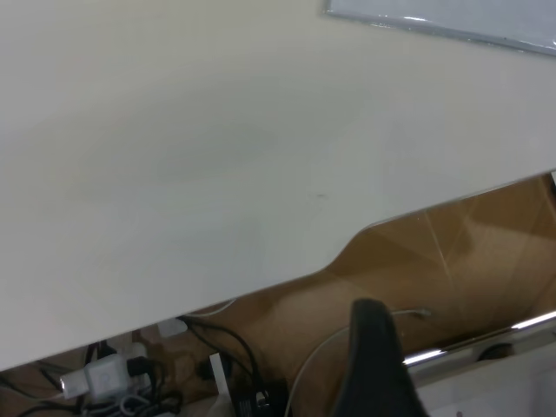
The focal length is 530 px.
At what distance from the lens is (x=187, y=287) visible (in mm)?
428

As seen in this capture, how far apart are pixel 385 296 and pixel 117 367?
1.871 feet

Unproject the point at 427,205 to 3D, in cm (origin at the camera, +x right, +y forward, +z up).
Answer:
(12.0, 44.3, 0.8)

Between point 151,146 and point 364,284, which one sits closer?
point 151,146

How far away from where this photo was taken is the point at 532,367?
0.676m

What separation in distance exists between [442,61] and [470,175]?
0.341 ft

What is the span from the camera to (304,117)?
45.6 cm

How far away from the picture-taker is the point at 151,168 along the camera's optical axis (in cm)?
44.6

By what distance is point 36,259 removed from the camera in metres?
0.432

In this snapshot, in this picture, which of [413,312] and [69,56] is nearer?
[69,56]

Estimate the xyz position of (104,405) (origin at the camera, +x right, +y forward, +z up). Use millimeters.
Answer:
(-359, 1078, -383)

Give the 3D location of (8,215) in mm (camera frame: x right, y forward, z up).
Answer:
(-224, 437, -1)

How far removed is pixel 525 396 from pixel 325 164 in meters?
0.441

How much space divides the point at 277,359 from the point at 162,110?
0.793 meters

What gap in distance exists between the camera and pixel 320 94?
1.509 ft

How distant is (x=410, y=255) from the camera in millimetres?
1177

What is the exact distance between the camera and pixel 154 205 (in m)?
0.440

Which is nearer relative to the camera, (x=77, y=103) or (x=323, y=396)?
(x=77, y=103)

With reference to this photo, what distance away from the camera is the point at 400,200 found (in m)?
0.444

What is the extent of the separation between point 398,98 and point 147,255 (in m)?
0.250

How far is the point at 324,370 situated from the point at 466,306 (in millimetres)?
338
